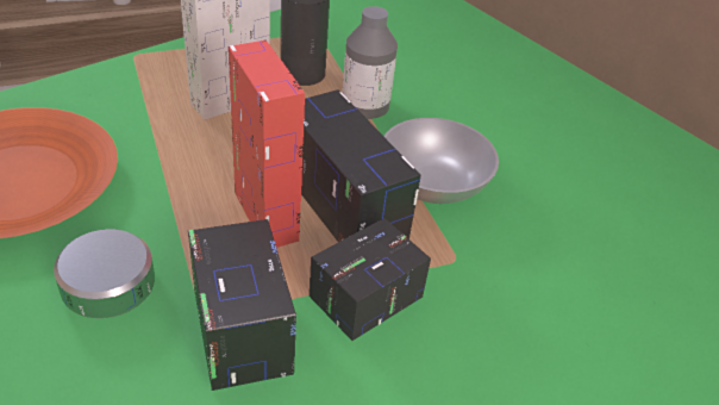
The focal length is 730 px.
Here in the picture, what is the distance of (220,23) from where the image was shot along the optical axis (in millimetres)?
801

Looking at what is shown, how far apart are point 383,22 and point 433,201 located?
0.727 feet

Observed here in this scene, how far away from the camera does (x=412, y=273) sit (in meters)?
0.648

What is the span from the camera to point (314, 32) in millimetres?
892

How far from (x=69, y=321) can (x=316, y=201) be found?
0.264 metres

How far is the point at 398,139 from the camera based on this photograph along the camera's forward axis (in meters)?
0.823

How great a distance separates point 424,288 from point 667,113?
1.540 ft

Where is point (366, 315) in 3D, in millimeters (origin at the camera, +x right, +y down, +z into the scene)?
(6, 99, 635)

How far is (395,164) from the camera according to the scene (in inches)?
27.27

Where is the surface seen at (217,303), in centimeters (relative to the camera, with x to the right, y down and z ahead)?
(-11.1, 7.8, 56.3)

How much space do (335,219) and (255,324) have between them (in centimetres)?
19.5

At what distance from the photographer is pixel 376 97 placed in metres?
0.878

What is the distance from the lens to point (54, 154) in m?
0.796

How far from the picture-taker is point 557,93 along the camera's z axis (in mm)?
976

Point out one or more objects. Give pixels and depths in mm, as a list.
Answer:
- bowl [445,157]: 839 mm
- box [242,304]: 564 mm
